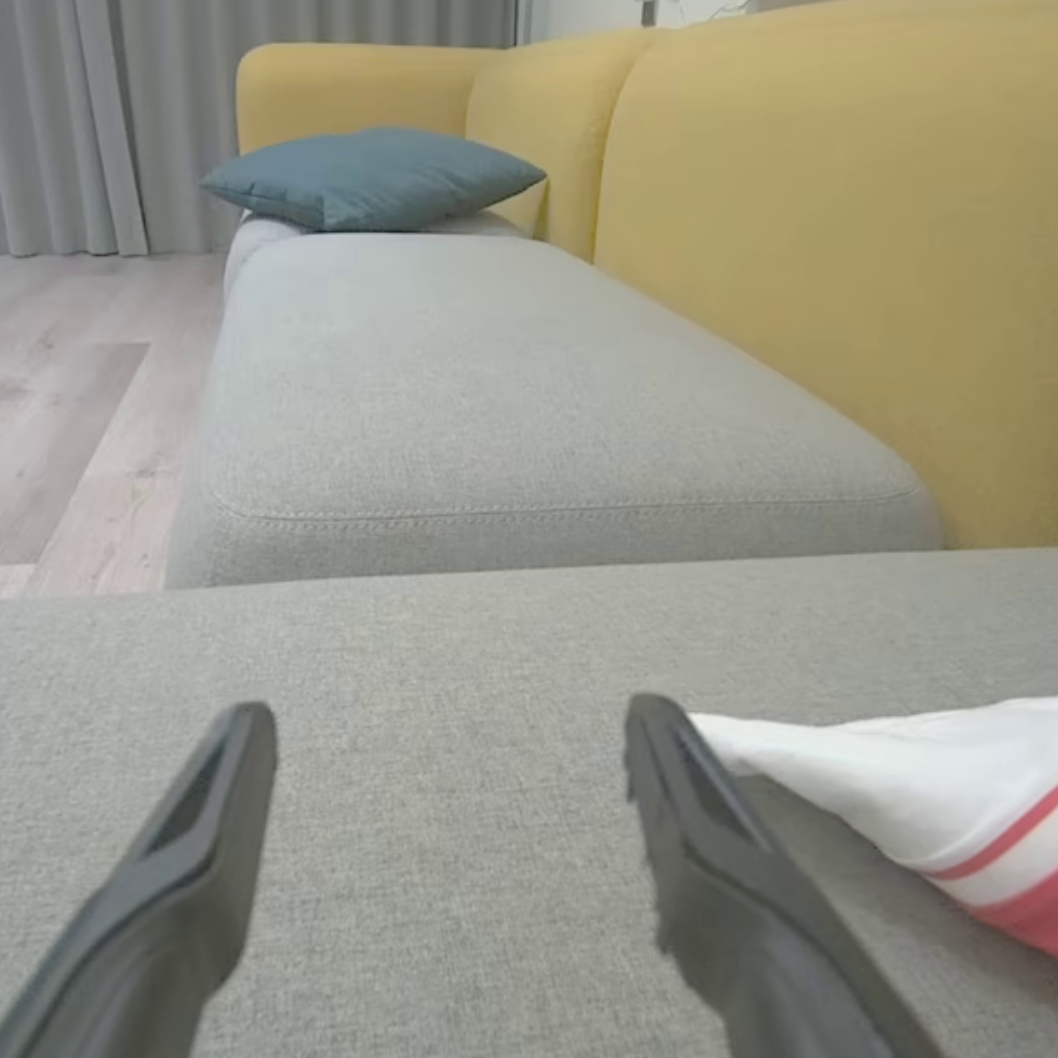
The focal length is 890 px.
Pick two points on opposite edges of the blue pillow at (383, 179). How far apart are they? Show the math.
True size ≈ 64.6 cm
Edges: (204, 179), (540, 179)
Apparent size = 540 − 204 = 336 px
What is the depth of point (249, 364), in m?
0.802
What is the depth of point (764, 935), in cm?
7.2
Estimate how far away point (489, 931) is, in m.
0.231
